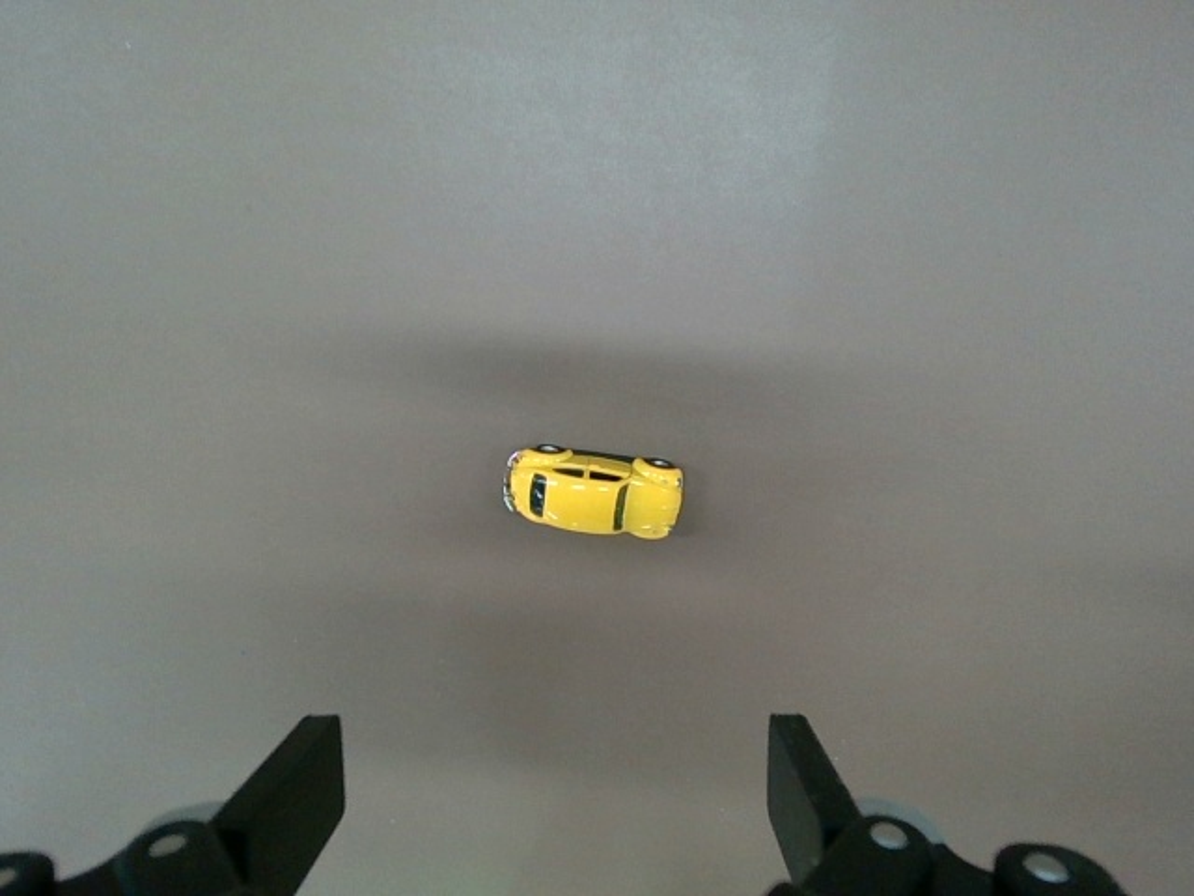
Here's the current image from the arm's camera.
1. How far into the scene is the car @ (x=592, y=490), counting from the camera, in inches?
16.6 inches
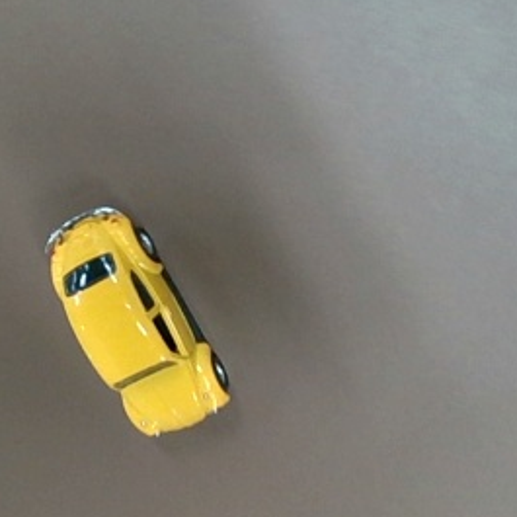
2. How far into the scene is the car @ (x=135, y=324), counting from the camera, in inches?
12.5 inches
